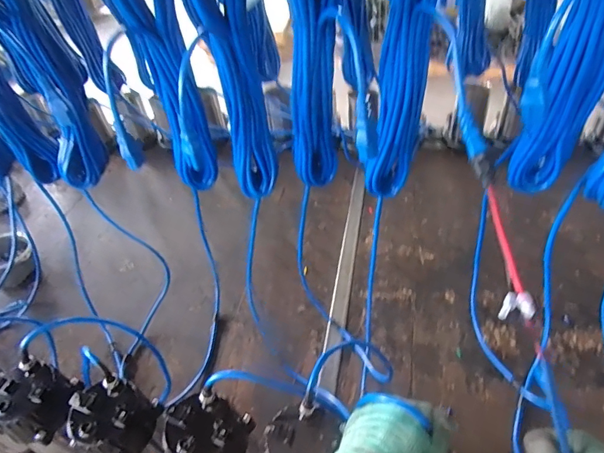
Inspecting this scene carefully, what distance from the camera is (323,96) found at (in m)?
0.533

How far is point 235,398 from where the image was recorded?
76.9cm

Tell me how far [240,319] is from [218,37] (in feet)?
1.914

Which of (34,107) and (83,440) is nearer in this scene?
(83,440)

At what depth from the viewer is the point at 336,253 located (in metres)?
1.008

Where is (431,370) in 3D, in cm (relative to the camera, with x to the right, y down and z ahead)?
(23.6, 26.1, 76.3)

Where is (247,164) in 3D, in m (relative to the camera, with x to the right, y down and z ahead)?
(-0.081, -0.092, 0.632)

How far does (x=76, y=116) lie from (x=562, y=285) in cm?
96.5

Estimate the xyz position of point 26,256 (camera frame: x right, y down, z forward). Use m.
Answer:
(-0.664, 0.072, 1.022)

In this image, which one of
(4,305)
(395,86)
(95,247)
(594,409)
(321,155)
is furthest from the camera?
(95,247)

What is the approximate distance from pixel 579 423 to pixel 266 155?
64.7 centimetres

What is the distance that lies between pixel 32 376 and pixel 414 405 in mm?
507

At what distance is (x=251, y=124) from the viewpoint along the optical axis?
0.597 m

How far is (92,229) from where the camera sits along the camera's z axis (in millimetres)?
1151

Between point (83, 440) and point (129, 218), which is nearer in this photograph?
point (83, 440)

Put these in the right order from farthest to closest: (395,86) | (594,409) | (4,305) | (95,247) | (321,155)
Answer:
(95,247), (4,305), (594,409), (321,155), (395,86)

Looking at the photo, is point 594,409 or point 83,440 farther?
point 594,409

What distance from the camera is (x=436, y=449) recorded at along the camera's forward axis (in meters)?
0.414

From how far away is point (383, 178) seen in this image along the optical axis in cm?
60.0

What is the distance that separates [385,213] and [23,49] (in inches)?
31.44

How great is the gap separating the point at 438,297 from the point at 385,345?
160mm

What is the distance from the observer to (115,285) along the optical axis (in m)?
1.020

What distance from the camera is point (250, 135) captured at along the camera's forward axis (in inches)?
23.90
